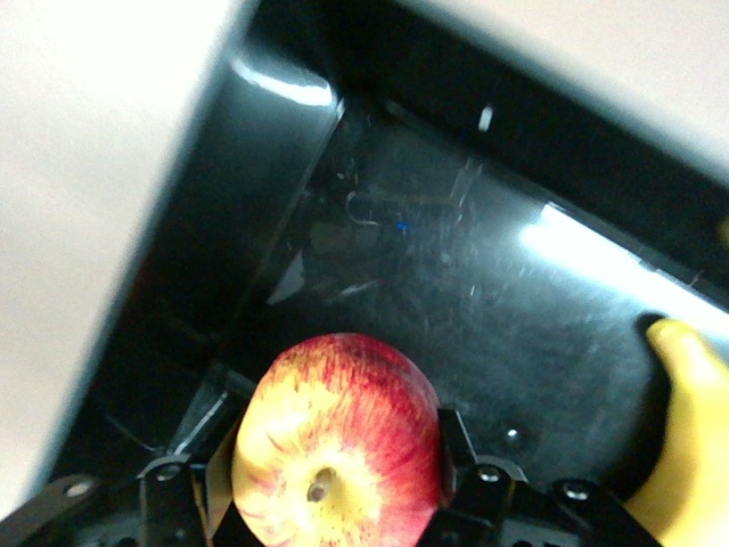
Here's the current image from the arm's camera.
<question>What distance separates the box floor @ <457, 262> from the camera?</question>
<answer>8.2 in.</answer>
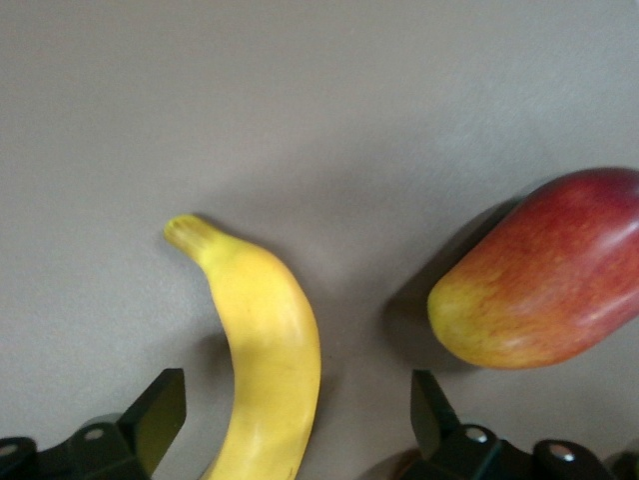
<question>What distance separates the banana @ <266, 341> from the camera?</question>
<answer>6.2 in.</answer>
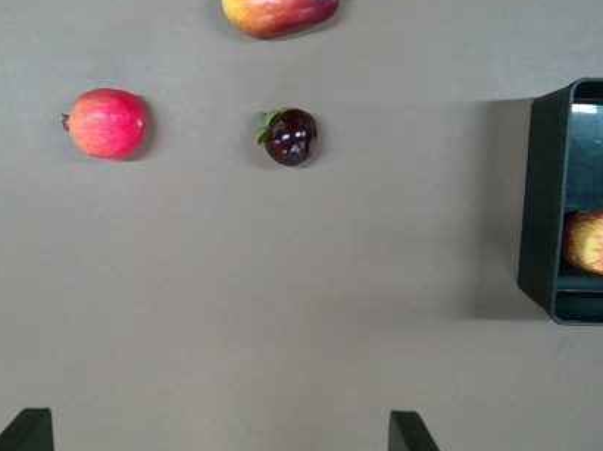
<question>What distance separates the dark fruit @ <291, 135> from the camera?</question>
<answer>23.6 in.</answer>
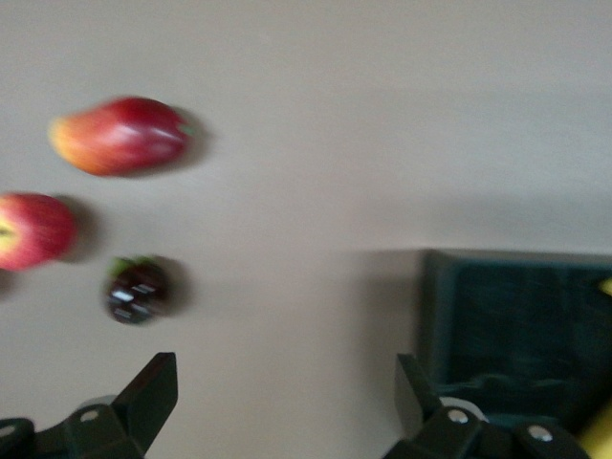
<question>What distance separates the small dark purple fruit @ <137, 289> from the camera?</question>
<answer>13.0 in.</answer>
